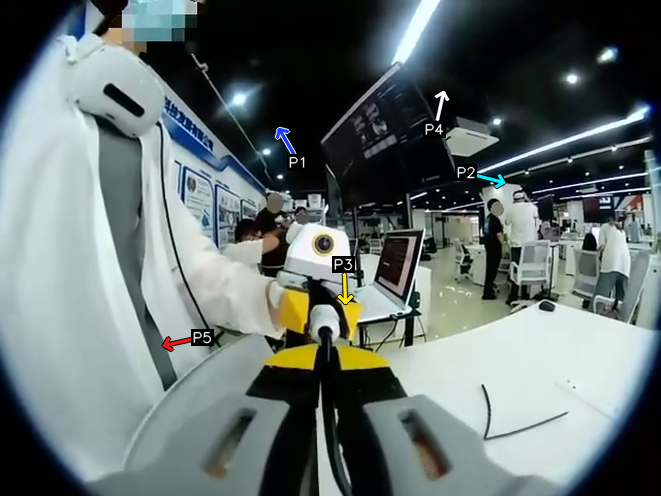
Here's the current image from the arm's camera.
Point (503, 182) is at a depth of 4.63 m.
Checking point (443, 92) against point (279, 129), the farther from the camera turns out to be point (279, 129).
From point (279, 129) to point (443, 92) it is 2.45 m.
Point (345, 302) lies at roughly 0.17 m from the camera.
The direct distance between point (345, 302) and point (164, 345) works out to 0.23 m.
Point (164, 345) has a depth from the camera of 0.19 m.
